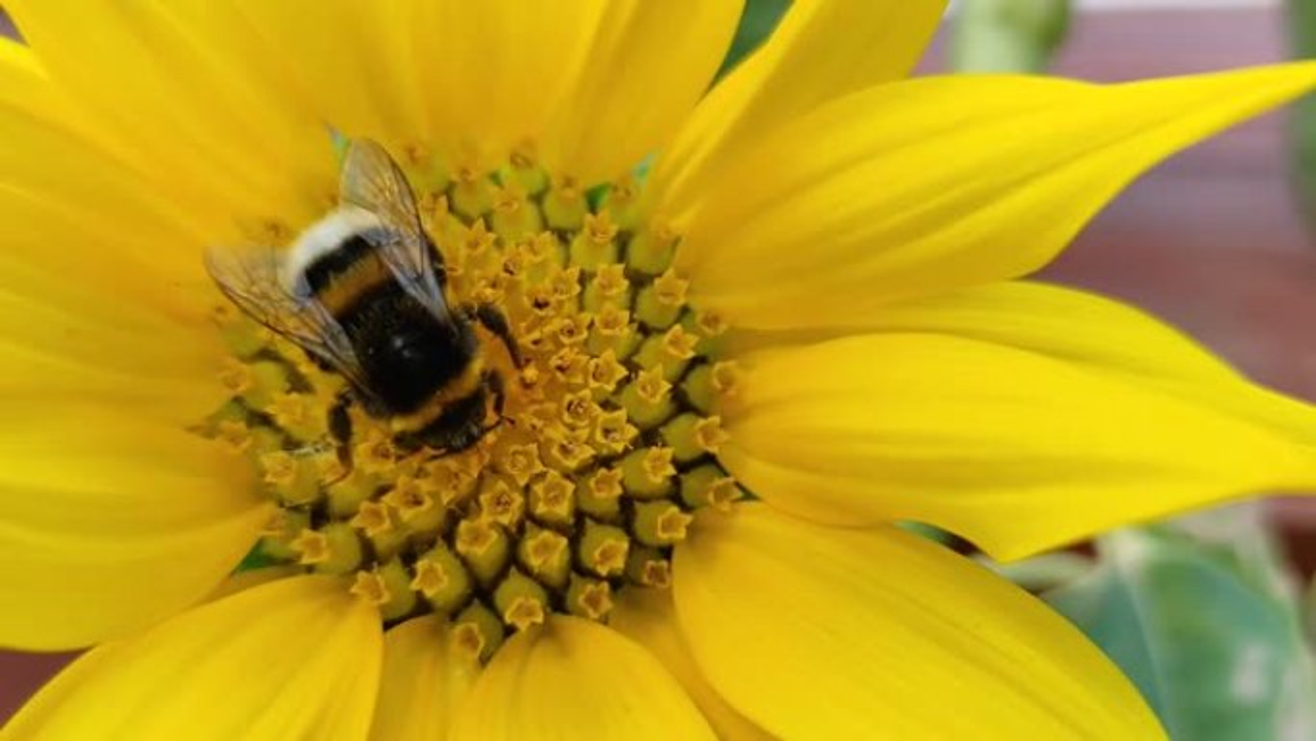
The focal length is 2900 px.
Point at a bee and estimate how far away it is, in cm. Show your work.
Pixel: (376, 312)
Edges: (310, 228), (480, 435)
Apparent span = sqrt((480 - 310)^2 + (435 - 228)^2) = 268 px
Actual span: about 1.5 cm
Depth = focal length * actual span / apparent span = 2900 * 1.5 / 268 = 16.2 cm
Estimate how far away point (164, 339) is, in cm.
16.3
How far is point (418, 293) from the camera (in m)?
0.164
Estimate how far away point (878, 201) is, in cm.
15.4
